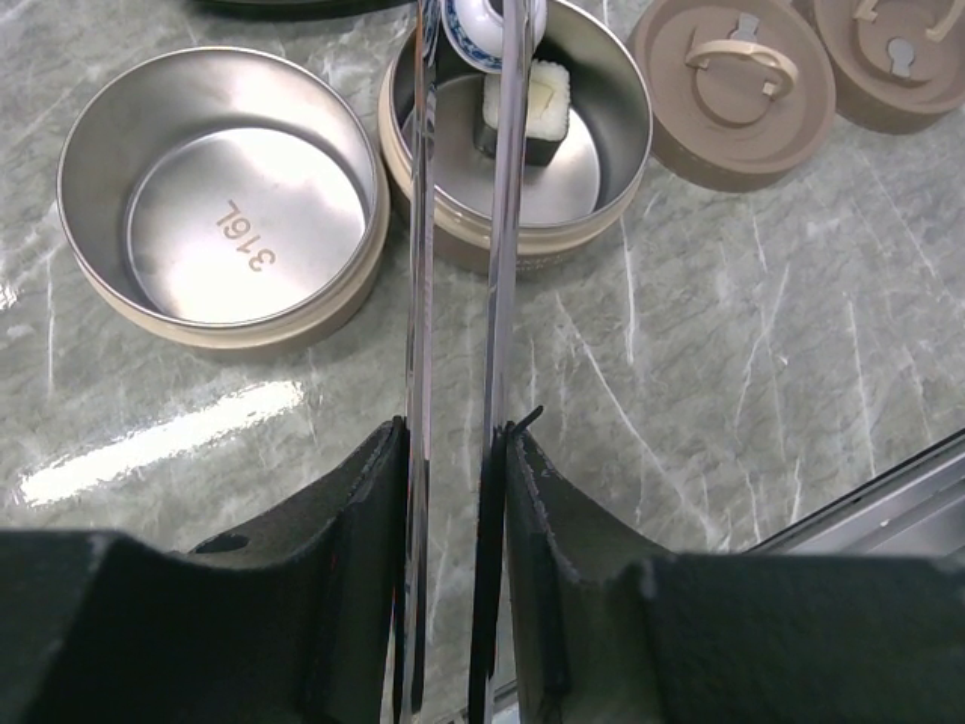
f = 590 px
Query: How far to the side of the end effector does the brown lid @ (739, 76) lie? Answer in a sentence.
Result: The left-right offset of the brown lid @ (739, 76) with respect to the end effector is 13.9cm to the right.
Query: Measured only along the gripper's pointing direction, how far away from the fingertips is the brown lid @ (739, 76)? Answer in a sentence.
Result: The forward distance from the fingertips along the approach axis to the brown lid @ (739, 76) is 23.2cm.
